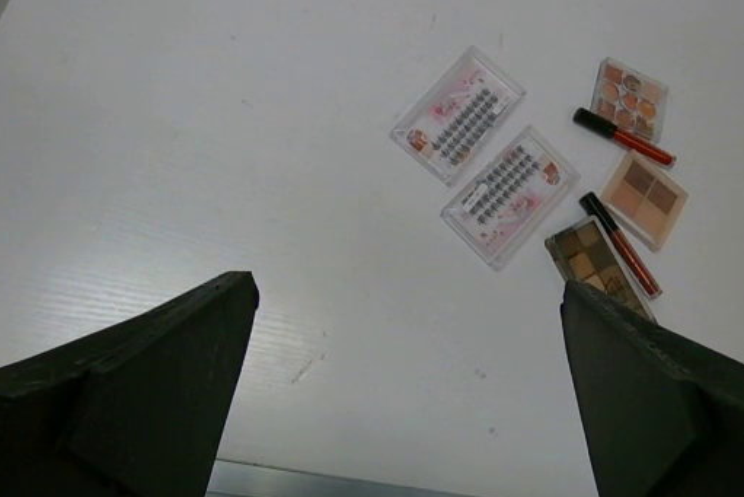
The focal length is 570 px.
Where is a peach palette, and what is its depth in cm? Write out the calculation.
Pixel: (629, 99)
Edges: (596, 84), (663, 117)
Size in pixels = √((663 - 596)² + (117 - 84)²) = 75 px
Physical size ≈ 7.4 cm
Distance = focal length × physical size / size in pixels = 570 × 7.4 / 75 = 56.2 cm
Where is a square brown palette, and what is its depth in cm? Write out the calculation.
Pixel: (639, 191)
Edges: (615, 175), (673, 224)
Size in pixels = √((673 - 615)² + (224 - 175)²) = 76 px
Physical size ≈ 6.8 cm
Distance = focal length × physical size / size in pixels = 570 × 6.8 / 76 = 51.0 cm
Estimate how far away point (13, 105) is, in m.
0.38
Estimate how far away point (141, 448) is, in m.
0.09
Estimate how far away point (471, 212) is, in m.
0.46
